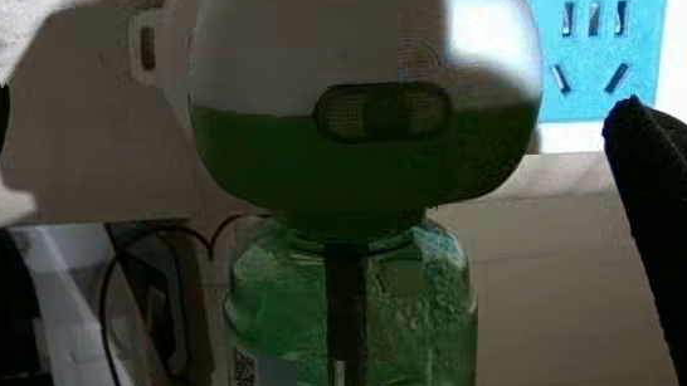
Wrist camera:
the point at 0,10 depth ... 0.201 metres
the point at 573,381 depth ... 1.210 metres
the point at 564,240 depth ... 1.121 metres
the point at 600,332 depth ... 1.186 metres
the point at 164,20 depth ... 0.199 metres
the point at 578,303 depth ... 1.161 metres
